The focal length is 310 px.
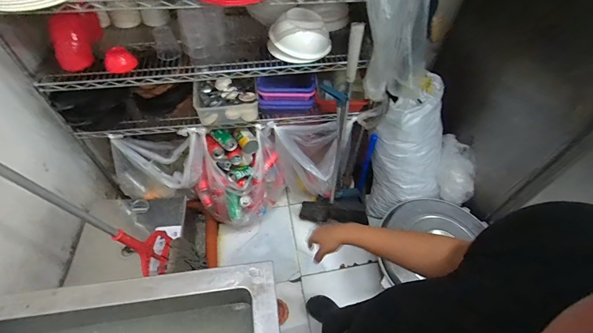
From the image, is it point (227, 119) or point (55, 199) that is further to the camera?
point (227, 119)

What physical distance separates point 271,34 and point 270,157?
0.506m

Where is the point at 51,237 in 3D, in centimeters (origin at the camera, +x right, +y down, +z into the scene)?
(-87.2, 25.2, 109.0)

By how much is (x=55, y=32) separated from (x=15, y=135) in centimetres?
35.8

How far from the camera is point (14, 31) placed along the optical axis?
1038mm

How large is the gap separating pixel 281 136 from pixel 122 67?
607 millimetres

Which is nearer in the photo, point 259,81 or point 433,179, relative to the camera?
point 259,81

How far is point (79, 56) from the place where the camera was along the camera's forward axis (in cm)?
100.8

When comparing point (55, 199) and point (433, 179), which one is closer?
point (55, 199)

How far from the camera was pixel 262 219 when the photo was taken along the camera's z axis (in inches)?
61.88

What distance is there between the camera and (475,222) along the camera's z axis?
1275 mm

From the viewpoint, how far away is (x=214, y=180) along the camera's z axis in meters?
1.270

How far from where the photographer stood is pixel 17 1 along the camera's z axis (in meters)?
0.754

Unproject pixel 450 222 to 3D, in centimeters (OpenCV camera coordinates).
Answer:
(63.8, 23.2, 127.4)

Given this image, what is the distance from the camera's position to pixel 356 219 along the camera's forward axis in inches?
60.25

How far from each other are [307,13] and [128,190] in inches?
42.90

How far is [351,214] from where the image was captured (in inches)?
60.28

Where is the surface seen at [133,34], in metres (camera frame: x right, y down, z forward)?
(-0.649, -0.527, 1.225)

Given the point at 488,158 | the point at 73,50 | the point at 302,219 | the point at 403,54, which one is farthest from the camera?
the point at 302,219

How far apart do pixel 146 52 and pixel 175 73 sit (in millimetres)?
177

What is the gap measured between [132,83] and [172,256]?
618 mm

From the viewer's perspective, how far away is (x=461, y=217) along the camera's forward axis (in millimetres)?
1300

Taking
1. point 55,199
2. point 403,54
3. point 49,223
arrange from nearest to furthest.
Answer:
point 55,199
point 403,54
point 49,223
